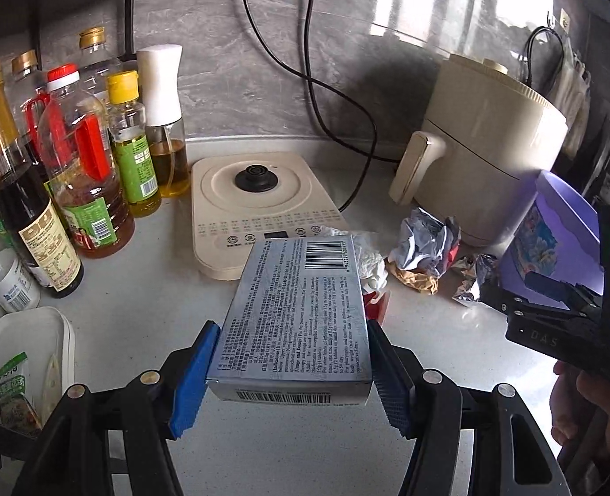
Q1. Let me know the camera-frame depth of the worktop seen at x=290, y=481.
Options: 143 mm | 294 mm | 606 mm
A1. 143 mm

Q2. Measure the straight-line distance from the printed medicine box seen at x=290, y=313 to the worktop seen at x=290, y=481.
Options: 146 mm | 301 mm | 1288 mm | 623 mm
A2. 146 mm

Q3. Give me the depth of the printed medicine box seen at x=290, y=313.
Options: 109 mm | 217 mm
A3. 109 mm

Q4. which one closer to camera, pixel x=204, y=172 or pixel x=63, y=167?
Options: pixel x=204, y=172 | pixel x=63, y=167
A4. pixel x=63, y=167

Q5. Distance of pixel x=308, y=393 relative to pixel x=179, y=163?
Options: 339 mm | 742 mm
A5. 339 mm

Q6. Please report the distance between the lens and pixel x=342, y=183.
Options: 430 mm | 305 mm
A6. 430 mm

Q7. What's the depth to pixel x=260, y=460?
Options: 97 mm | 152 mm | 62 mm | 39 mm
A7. 152 mm

